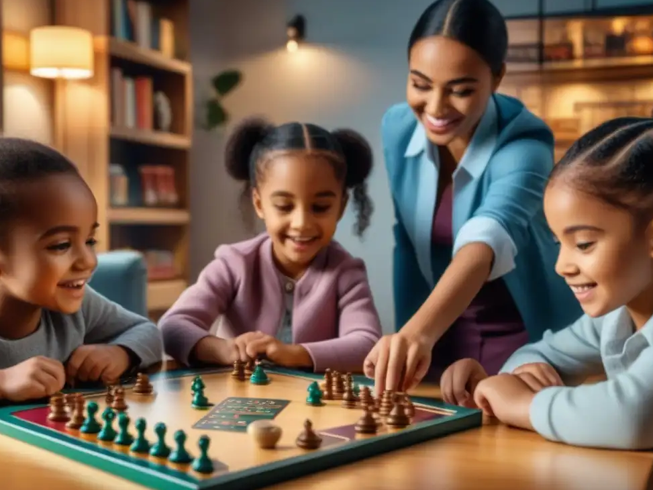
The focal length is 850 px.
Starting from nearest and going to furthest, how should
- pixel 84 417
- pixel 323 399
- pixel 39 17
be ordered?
pixel 84 417 < pixel 323 399 < pixel 39 17

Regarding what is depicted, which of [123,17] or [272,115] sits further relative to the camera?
[272,115]

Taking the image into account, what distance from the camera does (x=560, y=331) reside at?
111cm

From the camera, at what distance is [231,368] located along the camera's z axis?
49.8 inches

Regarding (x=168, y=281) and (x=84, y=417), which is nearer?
(x=84, y=417)

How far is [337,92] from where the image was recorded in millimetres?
4910

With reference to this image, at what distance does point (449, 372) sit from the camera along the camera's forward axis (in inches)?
41.8

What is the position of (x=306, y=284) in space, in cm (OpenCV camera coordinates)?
(-3, 7, 147)

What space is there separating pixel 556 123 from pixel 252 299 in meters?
3.18

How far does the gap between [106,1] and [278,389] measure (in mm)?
3246

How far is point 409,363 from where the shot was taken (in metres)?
1.03

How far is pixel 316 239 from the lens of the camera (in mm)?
1450

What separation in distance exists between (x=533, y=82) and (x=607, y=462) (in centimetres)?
384

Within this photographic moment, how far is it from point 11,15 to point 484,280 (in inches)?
127

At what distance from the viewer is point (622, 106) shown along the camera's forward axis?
165 inches

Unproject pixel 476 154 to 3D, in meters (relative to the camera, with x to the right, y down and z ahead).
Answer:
(0.26, -0.16, 1.48)

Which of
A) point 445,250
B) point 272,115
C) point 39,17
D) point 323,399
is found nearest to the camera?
point 323,399

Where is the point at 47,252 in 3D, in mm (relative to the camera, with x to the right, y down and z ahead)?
(-344, 10, 1048)

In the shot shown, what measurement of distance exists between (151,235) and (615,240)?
13.4ft

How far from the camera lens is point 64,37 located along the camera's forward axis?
358 cm

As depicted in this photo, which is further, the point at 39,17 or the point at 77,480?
the point at 39,17

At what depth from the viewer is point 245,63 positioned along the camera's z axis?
204 inches

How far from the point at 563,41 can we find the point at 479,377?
12.1 feet
